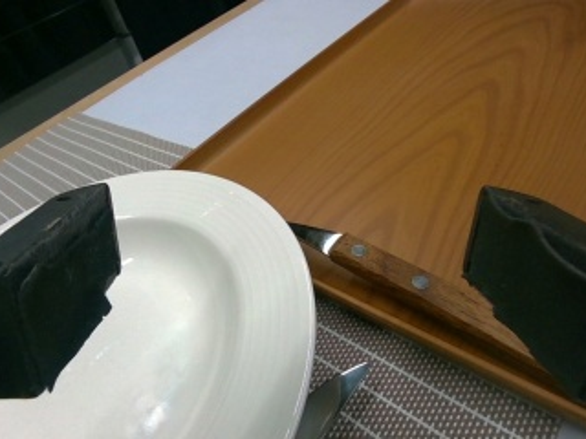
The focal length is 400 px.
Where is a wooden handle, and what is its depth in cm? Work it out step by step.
Location: (464, 310)
Edge pixels: (429, 313), (445, 282)
Apparent size = sqrt((445 - 429)^2 + (313 - 282)^2) = 35 px
Physical size: about 1.3 cm
Depth = focal length * physical size / apparent size = 400 * 1.3 / 35 = 14.9 cm
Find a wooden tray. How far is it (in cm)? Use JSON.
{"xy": [471, 94], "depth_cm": 25.8}
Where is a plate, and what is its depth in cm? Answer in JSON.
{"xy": [189, 368], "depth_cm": 16.3}
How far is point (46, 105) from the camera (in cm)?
163.8
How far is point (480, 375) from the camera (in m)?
0.14
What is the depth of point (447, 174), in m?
0.21
